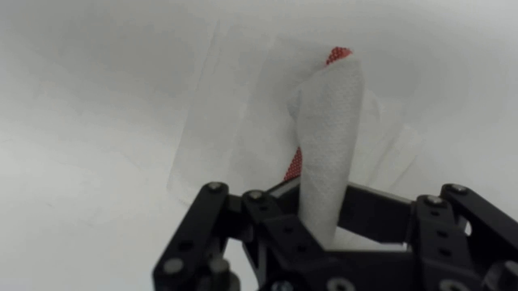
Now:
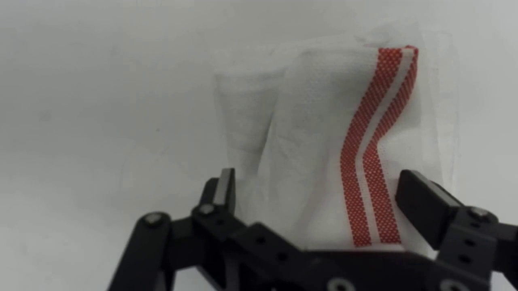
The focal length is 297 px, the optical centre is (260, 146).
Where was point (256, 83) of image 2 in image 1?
[262, 59]
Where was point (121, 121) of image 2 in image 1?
[166, 54]
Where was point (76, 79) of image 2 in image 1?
[149, 16]
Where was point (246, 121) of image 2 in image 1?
[246, 83]
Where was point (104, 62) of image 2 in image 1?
[170, 11]
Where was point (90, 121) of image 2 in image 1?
[147, 46]
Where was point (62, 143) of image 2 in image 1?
[126, 54]
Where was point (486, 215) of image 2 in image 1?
on the gripper
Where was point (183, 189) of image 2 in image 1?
[188, 115]
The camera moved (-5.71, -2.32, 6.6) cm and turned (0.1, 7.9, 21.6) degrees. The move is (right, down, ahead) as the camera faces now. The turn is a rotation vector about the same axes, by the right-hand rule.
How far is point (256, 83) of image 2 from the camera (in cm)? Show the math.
Same point in image 1: (262, 59)
Lens distortion: small
Corrected for the turn = (262, 59) rotated by (-0.1, -7.9, -21.6) degrees = (189, 71)
Disparity in x = 189 − 256 = -67 px
Pixels from centre = 189 − 260 = -71 px
Depth = (focal length × move right − pixels from centre × move ahead) ÷ disparity = (297 × (-5.71) − (-71) × 6.6) ÷ (-67) = (-1695.87 − (-468.6)) ÷ (-67) = -1227.27 ÷ (-67) = 18.3 cm
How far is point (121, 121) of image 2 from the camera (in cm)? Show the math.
Same point in image 1: (166, 54)
Lens distortion: small
Corrected for the turn = (166, 54) rotated by (-0.1, -7.9, -21.6) degrees = (90, 100)
Disparity in x = 90 − 121 = -31 px
Pixels from centre = 90 − 260 = -170 px
Depth = (focal length × move right − pixels from centre × move ahead) ÷ disparity = (297 × (-5.71) − (-170) × 6.6) ÷ (-31) = (-1695.87 − (-1122)) ÷ (-31) = -573.87 ÷ (-31) = 18.5 cm
